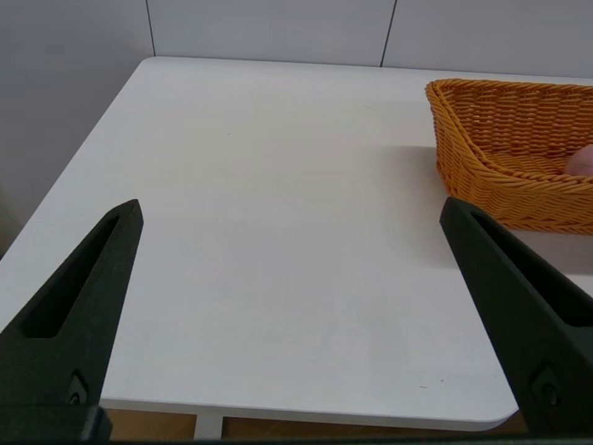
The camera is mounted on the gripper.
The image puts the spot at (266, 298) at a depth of 332 mm.
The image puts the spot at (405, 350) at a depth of 311 mm.
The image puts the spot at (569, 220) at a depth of 406 mm.
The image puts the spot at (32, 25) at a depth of 615 mm.
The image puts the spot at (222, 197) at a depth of 419 mm.
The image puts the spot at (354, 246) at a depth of 385 mm.
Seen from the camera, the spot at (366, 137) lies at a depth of 534 mm.
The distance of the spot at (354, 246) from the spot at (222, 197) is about 146 mm.
